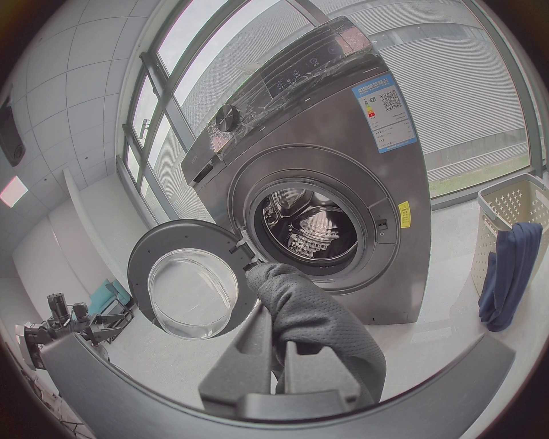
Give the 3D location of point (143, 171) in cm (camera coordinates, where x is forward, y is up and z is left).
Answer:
(210.0, 86.8, 243.1)

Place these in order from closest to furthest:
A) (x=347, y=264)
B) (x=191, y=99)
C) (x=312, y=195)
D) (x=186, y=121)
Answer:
(x=347, y=264)
(x=312, y=195)
(x=191, y=99)
(x=186, y=121)

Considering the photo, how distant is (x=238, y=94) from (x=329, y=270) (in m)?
0.502

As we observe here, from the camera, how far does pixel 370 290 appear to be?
1.144 ft

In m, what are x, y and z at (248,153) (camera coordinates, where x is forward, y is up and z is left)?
(0.307, 0.142, 0.057)

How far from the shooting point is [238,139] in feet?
0.959

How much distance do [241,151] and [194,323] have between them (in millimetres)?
576

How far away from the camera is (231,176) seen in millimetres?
367

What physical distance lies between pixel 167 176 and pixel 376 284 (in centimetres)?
257.9

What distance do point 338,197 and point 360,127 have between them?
0.133 m

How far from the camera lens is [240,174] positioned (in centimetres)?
35.3

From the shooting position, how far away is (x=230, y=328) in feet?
1.532

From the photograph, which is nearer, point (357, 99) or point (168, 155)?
point (357, 99)

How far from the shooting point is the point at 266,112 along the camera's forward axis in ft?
0.769

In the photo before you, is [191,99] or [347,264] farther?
[191,99]

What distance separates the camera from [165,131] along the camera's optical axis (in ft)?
4.581

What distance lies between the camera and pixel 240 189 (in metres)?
0.383

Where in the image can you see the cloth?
(319, 319)
